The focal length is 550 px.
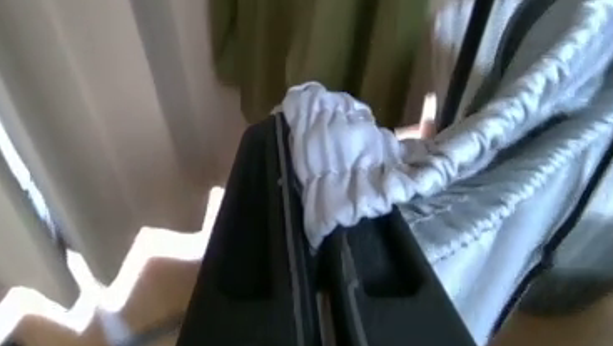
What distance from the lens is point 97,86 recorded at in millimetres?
729

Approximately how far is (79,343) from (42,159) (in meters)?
0.40

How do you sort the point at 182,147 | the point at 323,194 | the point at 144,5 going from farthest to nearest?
the point at 182,147
the point at 144,5
the point at 323,194

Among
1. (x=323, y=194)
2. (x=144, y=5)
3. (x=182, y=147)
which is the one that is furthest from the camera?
(x=182, y=147)

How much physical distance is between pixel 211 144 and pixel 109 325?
0.38 metres

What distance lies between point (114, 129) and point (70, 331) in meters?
0.40

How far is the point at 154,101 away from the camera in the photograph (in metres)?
0.74

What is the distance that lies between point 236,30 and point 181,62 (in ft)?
0.31

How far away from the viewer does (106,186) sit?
872 mm

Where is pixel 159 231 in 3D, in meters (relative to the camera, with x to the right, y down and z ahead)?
(-0.280, 0.111, 1.026)

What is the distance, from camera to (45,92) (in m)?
0.67

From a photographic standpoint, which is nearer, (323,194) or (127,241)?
(323,194)

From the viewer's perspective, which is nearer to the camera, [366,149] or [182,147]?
[366,149]

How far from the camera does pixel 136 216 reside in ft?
3.24

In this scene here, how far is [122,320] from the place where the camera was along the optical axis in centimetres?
97.0

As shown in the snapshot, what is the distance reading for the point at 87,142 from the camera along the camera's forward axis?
0.79m

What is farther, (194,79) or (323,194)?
(194,79)

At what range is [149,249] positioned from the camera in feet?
3.40

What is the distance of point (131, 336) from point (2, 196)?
1.192ft

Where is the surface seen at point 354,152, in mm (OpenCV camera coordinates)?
(8, -4, 95)

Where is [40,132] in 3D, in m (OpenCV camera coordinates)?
(-0.346, -0.053, 0.685)

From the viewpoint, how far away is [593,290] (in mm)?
920
